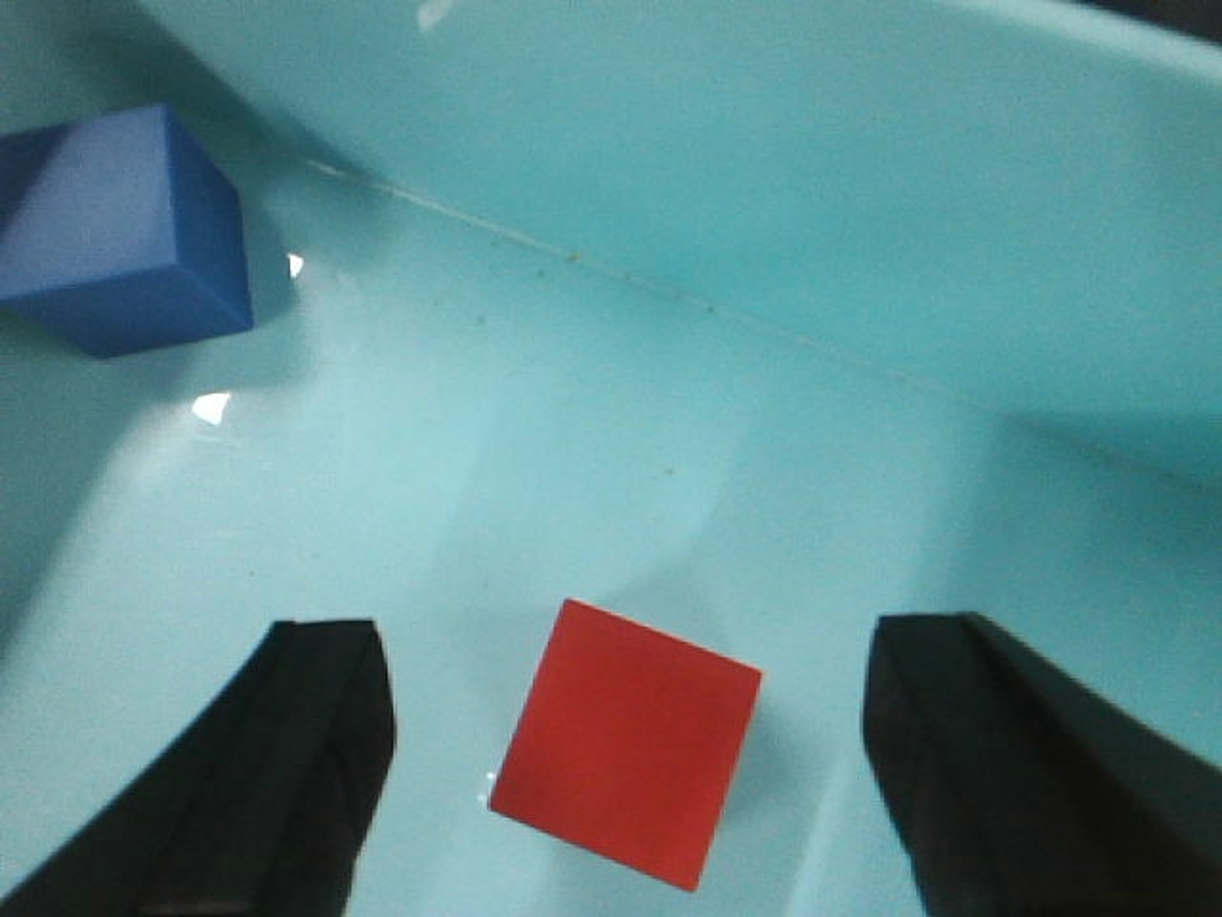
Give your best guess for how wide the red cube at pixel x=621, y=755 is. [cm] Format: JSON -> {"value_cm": 3.7}
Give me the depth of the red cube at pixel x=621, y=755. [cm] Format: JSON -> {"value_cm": 16.1}
